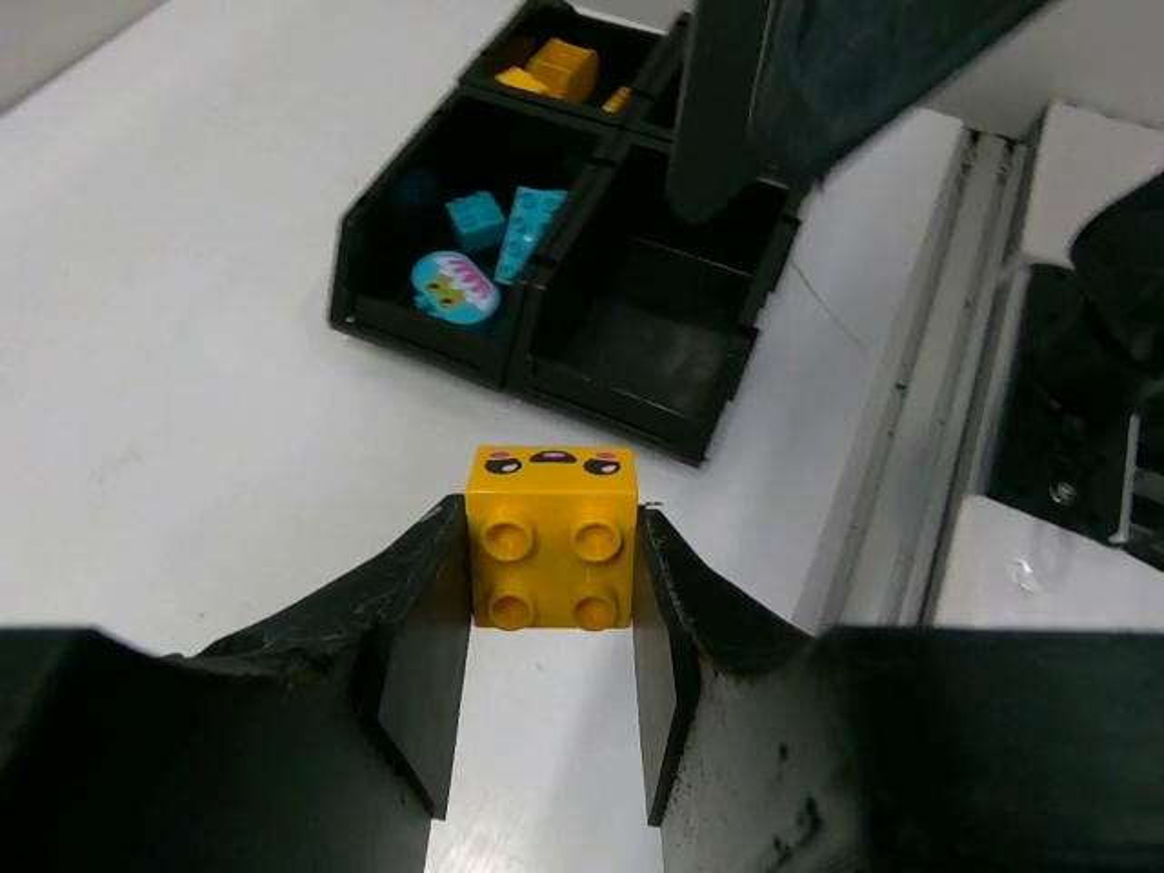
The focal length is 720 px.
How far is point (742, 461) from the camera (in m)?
0.42
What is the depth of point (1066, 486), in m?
0.41
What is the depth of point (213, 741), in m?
0.05
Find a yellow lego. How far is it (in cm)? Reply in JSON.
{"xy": [551, 513], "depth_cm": 13.0}
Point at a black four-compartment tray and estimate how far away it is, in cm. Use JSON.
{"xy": [624, 326], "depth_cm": 46.9}
